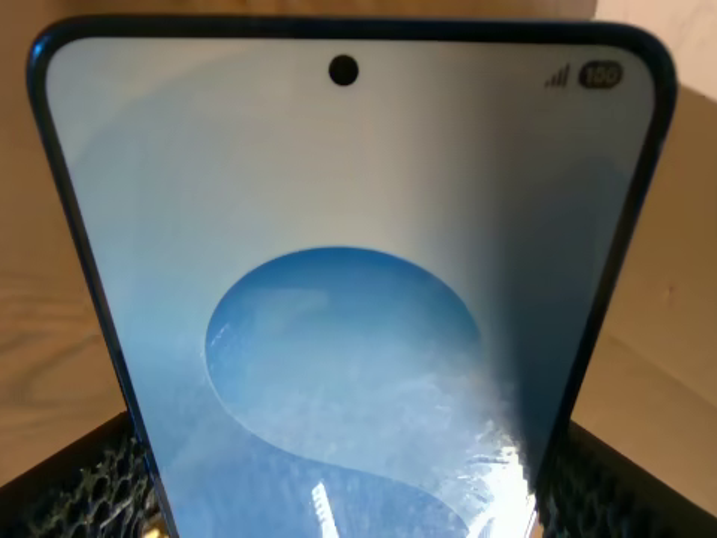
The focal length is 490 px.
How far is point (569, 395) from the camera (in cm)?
7.9
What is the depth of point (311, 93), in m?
0.061
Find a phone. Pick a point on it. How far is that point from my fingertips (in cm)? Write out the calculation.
Where the fingertips would meet: at (345, 441), depth ≈ 9.5 cm
Phone: at (351, 186), depth ≈ 6.6 cm
Forward = object depth - fingertip depth = 6.6 - 9.5 = -2.9 cm
Right of the fingertips ≈ 0.1 cm
Down from the fingertips ≈ -4.5 cm
Distance = √(forward² + right² + down²) = √((-2.9)² + 0.1² + (-4.5)²) = 5.4 cm
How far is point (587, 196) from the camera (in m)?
0.064
